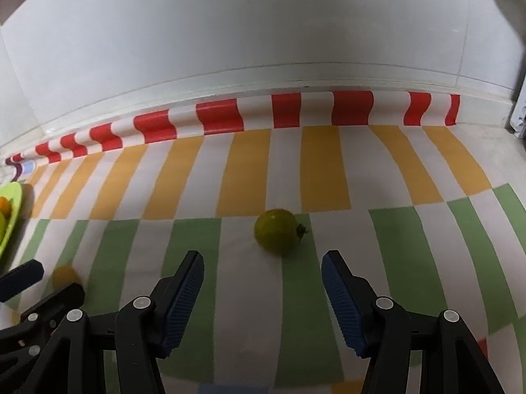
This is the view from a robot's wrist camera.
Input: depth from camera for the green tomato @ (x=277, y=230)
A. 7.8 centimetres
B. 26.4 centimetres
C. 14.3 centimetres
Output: C
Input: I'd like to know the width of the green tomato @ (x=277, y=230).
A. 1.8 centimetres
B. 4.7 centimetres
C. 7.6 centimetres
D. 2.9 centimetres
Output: D
